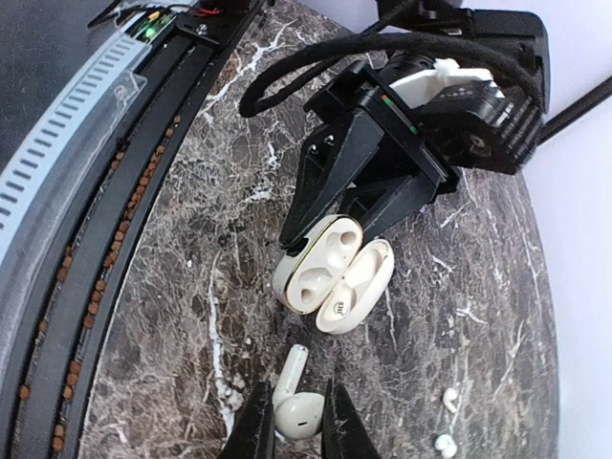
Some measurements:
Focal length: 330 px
point (170, 40) to point (499, 328) straight line (meters): 0.56
point (52, 321) to point (513, 289) straight line (meters): 0.58
point (451, 134) to point (257, 243) straight line (meters): 0.18
camera-to-point (235, 175) distance (meters): 0.28
camera range to point (451, 134) (meters): 0.13
point (513, 289) minus point (257, 243) depth (meters): 0.18
point (170, 40) to point (52, 321) depth separation (meters): 0.14
measured depth of point (499, 328) (meters): 0.38
